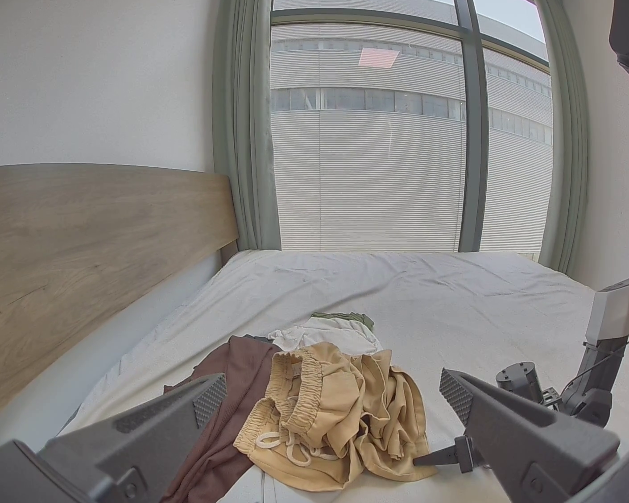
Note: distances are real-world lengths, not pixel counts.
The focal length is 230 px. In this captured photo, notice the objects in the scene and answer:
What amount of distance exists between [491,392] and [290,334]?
0.534m

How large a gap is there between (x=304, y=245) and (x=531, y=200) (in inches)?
70.70

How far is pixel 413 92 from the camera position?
1.314 metres

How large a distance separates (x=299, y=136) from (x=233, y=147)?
428mm

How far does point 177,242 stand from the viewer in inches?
31.83

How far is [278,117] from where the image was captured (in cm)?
138.9

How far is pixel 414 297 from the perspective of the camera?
788mm

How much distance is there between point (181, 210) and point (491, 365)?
1.130 meters

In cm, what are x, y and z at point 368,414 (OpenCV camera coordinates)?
(7.1, 22.1, 26.6)

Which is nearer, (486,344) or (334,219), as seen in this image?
(486,344)

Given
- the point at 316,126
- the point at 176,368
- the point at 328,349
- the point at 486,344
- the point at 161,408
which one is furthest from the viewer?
the point at 316,126

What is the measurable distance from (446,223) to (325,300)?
4.027 feet

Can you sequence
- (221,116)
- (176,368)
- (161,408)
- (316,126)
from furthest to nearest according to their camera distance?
1. (316,126)
2. (221,116)
3. (176,368)
4. (161,408)

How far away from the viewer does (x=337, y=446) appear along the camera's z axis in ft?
0.784

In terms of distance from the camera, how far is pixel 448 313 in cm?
66.8

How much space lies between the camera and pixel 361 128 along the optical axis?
1.391 m

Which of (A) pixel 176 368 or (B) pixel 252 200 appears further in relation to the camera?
(B) pixel 252 200

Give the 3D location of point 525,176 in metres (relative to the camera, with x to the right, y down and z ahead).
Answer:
(1.586, -0.591, 1.298)

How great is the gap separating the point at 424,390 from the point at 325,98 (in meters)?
1.611

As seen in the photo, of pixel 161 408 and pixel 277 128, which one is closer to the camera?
pixel 161 408

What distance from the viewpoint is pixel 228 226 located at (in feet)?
4.234

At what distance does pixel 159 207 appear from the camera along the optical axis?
715 millimetres

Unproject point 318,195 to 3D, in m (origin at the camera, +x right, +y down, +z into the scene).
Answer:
(0.026, -0.366, 1.490)
